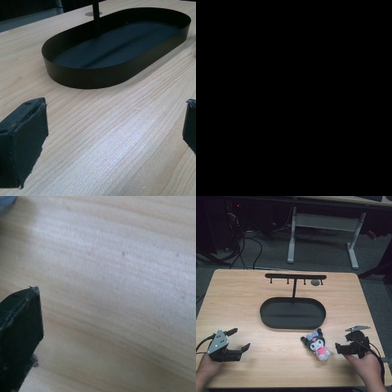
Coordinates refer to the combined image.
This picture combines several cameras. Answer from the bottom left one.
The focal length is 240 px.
Let me know the depth of point column 147, row 324. Report lengths in inches. A rough figure will do.
5 in
Are the camera and point column 193, row 250 separated by more than 10 in? (yes/no)
no
Need depth of point column 120, row 212 from the camera. Report lengths in inches. A rough figure will do.
6 in
I need the actual distance from point column 121, row 305 to point column 138, row 230, not the on-screen one. Report lengths in inches. A rough figure will do.
2 in
Between point column 147, row 324 and point column 119, row 290, what's the distance? Report lengths in inches. A rough figure will do.
1 in
From where this photo was taken, how far away is point column 119, row 290? Report lengths in inches. A rough figure will do.
5 in
quick q: point column 142, row 238 under 13 in from the cam? (yes/no)
yes
